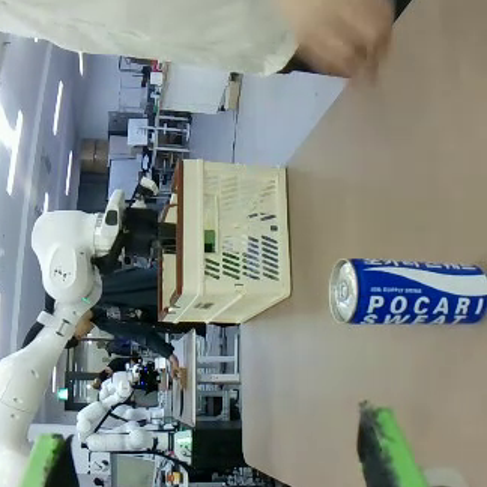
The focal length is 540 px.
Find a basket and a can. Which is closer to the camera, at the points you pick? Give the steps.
Basket: pixel (227, 271), depth ≈ 94.1 cm
Can: pixel (370, 292), depth ≈ 40.8 cm
Compare the depths: 40.8 < 94.1
Answer: can
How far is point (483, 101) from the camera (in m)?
0.439
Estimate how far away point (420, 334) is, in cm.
54.6
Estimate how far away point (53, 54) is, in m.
4.795
